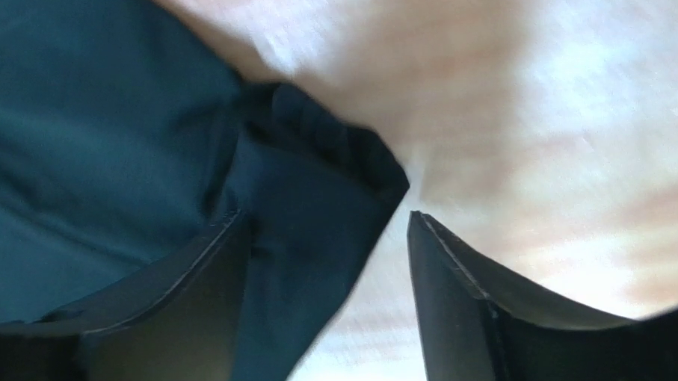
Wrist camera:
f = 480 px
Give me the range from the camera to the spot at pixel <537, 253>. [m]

Roughly 0.161 m from the viewpoint.

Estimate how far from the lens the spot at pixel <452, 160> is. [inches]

Roughly 6.0 in from the viewpoint.

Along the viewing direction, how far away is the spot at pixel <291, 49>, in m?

Estimated at 0.145 m.

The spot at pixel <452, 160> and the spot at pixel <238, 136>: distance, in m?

Roughly 0.069 m in a straight line.

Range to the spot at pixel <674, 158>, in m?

Looks like 0.136 m.

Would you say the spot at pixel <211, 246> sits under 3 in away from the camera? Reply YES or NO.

NO.

